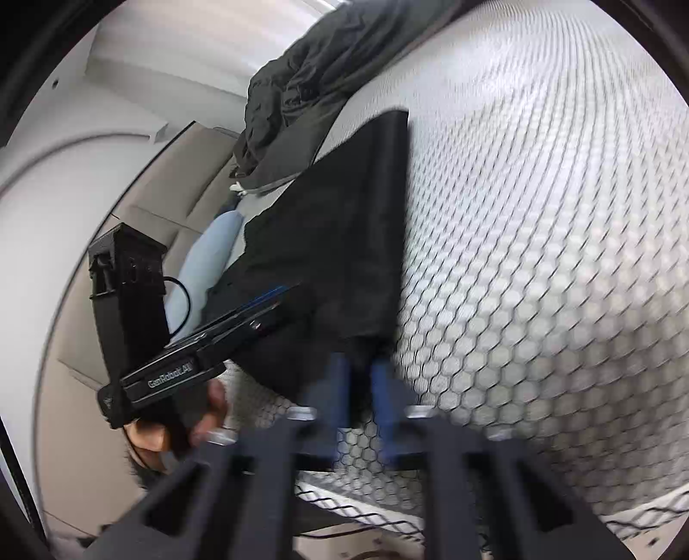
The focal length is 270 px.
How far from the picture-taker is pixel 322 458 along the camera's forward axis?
0.061m

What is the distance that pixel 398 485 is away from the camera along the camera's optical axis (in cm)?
9.5

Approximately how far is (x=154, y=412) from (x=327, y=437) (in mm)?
141

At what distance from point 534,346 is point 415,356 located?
5.7cm

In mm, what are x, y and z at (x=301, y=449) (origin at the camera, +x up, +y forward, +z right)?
(-44, 63, -14)

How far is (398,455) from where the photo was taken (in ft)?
0.206

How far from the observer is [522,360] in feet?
0.262

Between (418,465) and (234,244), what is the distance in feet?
2.564

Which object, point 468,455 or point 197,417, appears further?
point 197,417

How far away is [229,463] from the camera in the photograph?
54 millimetres

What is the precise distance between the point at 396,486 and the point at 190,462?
0.292 ft

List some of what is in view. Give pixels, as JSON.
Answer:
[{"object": "mattress cover", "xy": [538, 258]}, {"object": "pants", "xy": [344, 258]}]

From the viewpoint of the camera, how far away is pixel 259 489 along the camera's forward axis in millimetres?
45

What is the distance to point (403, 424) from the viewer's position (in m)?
0.072

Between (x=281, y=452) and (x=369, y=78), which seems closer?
(x=281, y=452)

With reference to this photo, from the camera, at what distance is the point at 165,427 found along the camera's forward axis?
0.125m

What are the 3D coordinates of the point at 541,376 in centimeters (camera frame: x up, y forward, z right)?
(-3.0, 7.2, 6.5)

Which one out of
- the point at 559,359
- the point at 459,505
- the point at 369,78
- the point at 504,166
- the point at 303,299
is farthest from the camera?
the point at 369,78
